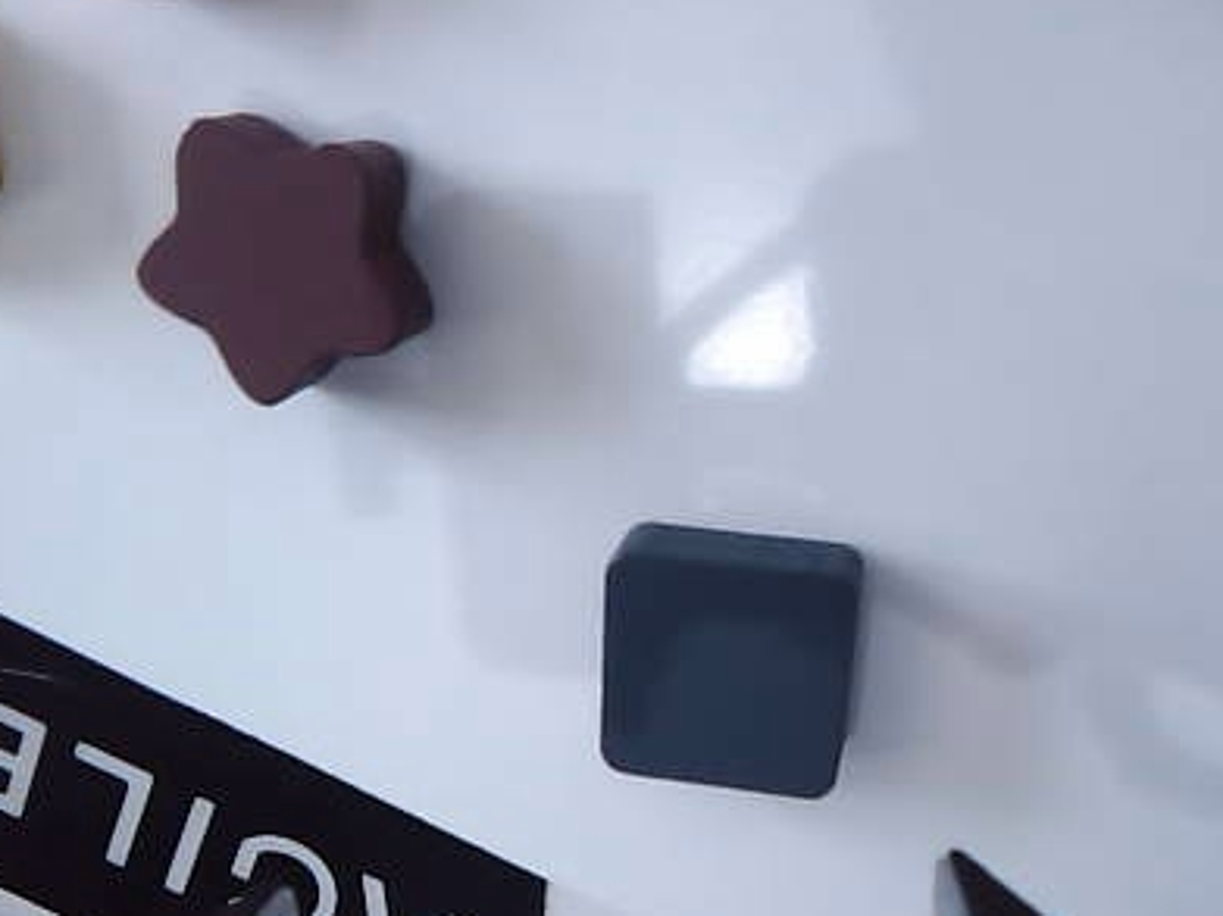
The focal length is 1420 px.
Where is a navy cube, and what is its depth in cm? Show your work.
Location: (730, 629)
Opposite edges: (713, 784), (740, 535)
Apparent span = sqrt((740 - 713)^2 + (784 - 535)^2) = 250 px
Actual span: about 3.2 cm
Depth = focal length * actual span / apparent span = 1420 * 3.2 / 250 = 18.2 cm
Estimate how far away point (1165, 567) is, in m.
0.18
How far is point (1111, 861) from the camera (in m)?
0.20
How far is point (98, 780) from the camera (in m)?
0.26
